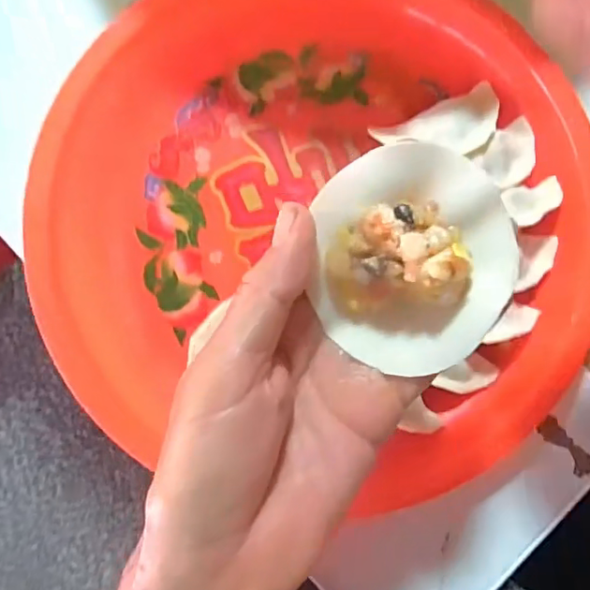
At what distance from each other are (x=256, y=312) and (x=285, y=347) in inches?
0.96

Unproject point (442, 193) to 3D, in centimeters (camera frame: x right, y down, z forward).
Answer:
(5.3, -3.6, 18.9)

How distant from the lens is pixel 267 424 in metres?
0.174

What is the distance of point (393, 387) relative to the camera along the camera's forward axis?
0.623ft

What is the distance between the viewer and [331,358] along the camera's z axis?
200mm

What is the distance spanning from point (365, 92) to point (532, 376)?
18.8 cm

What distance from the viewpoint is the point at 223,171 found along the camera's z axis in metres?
0.322

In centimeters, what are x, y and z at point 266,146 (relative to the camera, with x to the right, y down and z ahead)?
(-1.3, -8.5, 32.2)

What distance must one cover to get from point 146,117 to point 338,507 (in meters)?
0.235

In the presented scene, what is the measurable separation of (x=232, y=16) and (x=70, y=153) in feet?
0.375

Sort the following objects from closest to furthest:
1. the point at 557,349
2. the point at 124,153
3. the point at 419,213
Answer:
the point at 419,213, the point at 557,349, the point at 124,153

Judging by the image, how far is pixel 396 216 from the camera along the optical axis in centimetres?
17.9

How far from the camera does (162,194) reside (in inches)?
12.82

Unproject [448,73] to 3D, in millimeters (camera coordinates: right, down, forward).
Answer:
(92, -130, 317)

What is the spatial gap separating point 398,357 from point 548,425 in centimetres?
16.3

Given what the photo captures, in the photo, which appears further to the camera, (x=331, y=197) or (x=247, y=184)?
(x=247, y=184)

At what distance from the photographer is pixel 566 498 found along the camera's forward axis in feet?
0.956

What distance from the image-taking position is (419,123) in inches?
11.90

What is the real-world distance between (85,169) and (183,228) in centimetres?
5.7

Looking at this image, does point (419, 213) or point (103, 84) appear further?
point (103, 84)

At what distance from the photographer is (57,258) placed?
30.4 centimetres

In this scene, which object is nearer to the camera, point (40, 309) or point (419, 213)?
point (419, 213)

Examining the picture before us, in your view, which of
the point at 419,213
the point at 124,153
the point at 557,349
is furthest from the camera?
the point at 124,153
